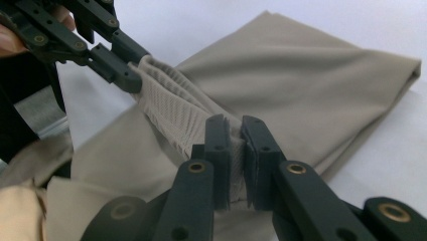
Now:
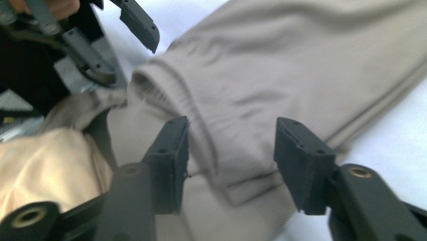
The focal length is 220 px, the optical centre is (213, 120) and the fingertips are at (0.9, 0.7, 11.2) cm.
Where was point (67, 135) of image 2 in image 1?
[19, 194]
